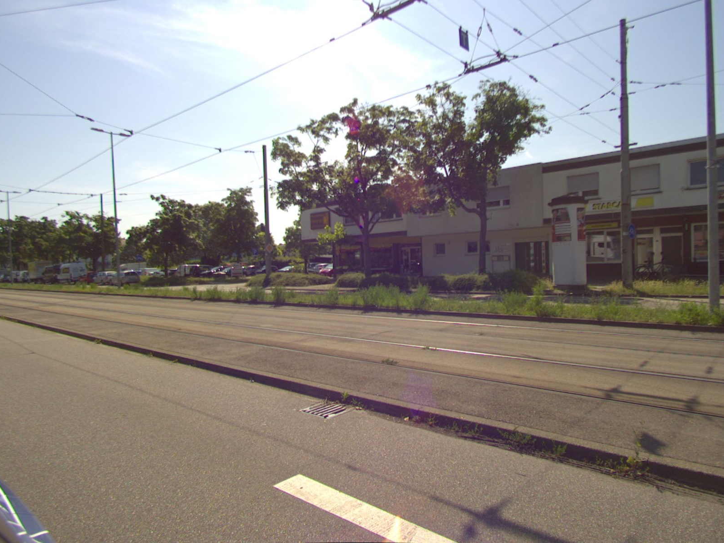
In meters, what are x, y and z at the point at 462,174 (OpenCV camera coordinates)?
(5.71, -5.31, 25.54)

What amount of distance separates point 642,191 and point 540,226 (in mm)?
5462

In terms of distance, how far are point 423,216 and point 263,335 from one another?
80.8 feet

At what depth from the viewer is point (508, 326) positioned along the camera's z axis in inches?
391

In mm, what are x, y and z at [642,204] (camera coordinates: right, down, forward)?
(14842, -3456, 23950)

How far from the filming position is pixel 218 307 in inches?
701

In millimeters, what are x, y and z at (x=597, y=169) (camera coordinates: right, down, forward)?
(13226, -5573, 25362)

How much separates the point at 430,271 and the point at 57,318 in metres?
25.2

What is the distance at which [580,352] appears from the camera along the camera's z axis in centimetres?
698

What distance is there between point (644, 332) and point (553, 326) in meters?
1.73

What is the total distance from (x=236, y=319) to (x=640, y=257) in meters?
25.9

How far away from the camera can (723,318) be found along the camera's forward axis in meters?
8.33

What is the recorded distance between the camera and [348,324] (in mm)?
11473

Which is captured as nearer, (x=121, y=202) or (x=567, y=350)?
(x=567, y=350)

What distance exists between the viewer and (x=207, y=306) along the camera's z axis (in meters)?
18.5

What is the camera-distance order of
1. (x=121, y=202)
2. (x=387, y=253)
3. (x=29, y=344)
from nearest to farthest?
(x=29, y=344), (x=121, y=202), (x=387, y=253)

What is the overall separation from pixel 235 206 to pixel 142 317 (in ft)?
113

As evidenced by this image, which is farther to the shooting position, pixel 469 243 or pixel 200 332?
pixel 469 243

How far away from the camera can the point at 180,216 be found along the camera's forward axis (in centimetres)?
4320

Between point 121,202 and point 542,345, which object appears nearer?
point 542,345

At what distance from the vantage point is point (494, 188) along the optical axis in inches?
1153

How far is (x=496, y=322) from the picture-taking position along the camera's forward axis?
1066cm

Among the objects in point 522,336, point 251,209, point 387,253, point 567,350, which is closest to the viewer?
point 567,350
